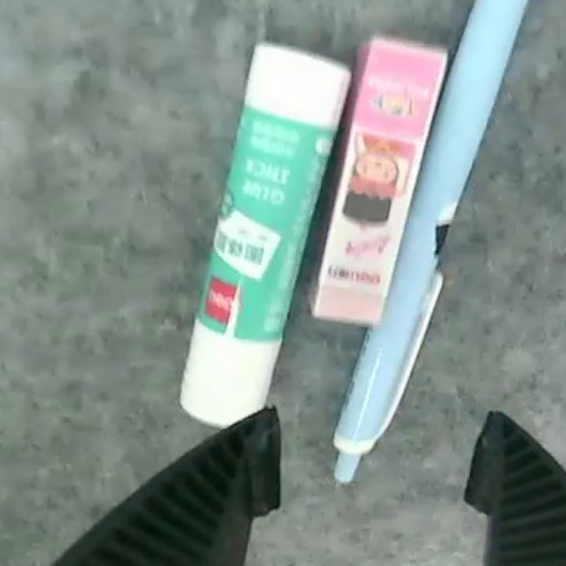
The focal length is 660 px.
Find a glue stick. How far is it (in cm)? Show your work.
Location: (257, 232)
Opposite edges: (215, 228), (304, 248)
Size in pixels = sqrt((304 - 215)**2 + (248 - 228)**2) = 91 px
Real size ~ 2.0 cm
Depth = focal length * real size / size in pixels = 660 * 2.0 / 91 = 14.5 cm
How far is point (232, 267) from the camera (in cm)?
14.6
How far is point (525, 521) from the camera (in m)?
0.099
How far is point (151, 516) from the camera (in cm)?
10.0
